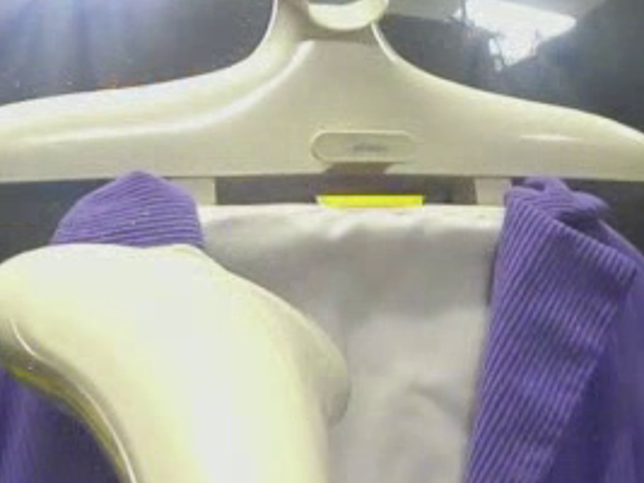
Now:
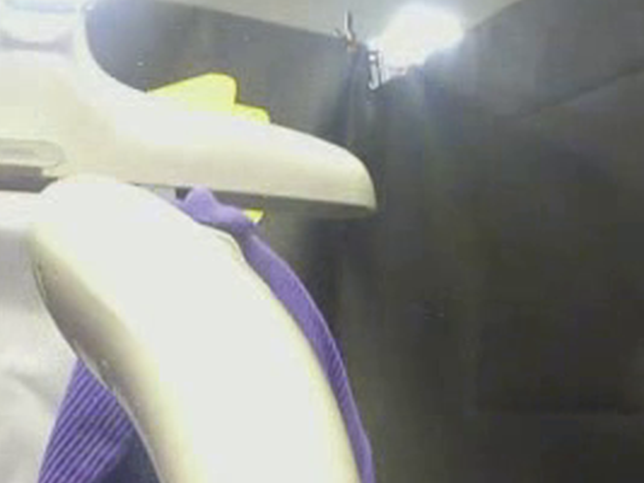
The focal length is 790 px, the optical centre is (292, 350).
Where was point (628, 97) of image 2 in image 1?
out of view
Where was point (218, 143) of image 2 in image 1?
[540, 128]
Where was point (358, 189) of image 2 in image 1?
out of view
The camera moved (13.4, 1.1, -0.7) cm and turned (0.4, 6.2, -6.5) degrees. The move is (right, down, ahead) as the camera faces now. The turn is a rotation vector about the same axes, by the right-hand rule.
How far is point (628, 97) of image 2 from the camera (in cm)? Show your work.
Match in image 1: out of view, so can't triangulate
Depth ≈ 72.0 cm
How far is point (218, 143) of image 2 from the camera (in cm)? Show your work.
Match in image 1: (540, 128)
Lens distortion: too large to triangulate
Depth ≈ 40.1 cm
